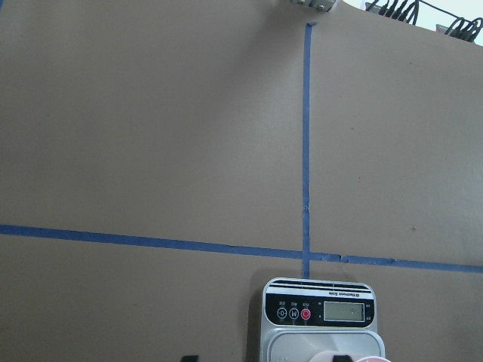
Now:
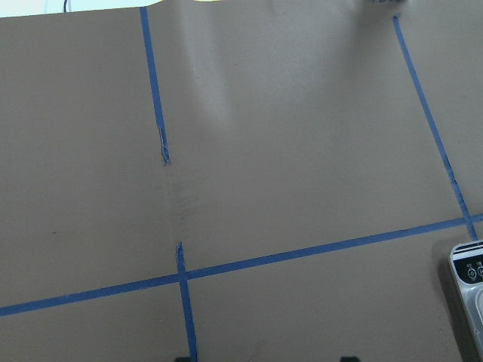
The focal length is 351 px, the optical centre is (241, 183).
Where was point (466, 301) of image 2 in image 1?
[263, 342]
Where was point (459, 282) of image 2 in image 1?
[264, 318]
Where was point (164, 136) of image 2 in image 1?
out of view
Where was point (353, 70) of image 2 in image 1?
[242, 63]
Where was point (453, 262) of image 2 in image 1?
[266, 294]
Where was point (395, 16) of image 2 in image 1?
[309, 25]
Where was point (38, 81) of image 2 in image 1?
out of view
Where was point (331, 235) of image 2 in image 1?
[143, 228]
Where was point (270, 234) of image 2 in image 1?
[69, 205]
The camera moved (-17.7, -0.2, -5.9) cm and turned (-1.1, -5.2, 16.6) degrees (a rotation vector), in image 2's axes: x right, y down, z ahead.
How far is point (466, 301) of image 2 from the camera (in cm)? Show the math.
Match in image 1: (263, 342)
Lens distortion: small
With the camera's turn undone = (263, 342) rotated by (1.1, 5.2, -16.6) degrees = (339, 319)
Parallax in x = 339 - 466 = -127 px
Pixels from centre = 339 - 241 = 98 px
Depth = (focal length * move right - pixels from centre * move ahead) / parallax = (351 * (-17.7) - 98 * (-5.9)) / (-127) = (-6212.7 - (-578.2)) / (-127) = -5634.5 / (-127) = 44.4 cm
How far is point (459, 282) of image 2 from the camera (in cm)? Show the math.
Match in image 1: (264, 318)
Lens distortion: small
With the camera's turn undone = (264, 318) rotated by (1.1, 5.2, -16.6) degrees = (333, 296)
Parallax in x = 333 - 459 = -126 px
Pixels from centre = 333 - 241 = 92 px
Depth = (focal length * move right - pixels from centre * move ahead) / parallax = (351 * (-17.7) - 92 * (-5.9)) / (-126) = (-6212.7 - (-542.8)) / (-126) = -5669.9 / (-126) = 45.0 cm
